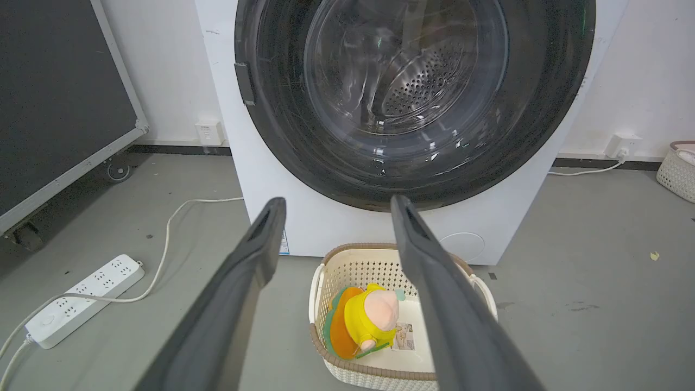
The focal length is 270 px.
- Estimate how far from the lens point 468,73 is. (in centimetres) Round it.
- I'd estimate 43 cm.
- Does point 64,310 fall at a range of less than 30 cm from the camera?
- No
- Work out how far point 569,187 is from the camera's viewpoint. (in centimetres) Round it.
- Roughly 97 cm from the viewpoint.
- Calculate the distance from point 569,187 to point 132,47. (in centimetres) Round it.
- Best guess: 170 cm.
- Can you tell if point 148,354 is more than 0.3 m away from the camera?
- Yes
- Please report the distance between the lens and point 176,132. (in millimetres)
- Its depth is about 1145 mm.
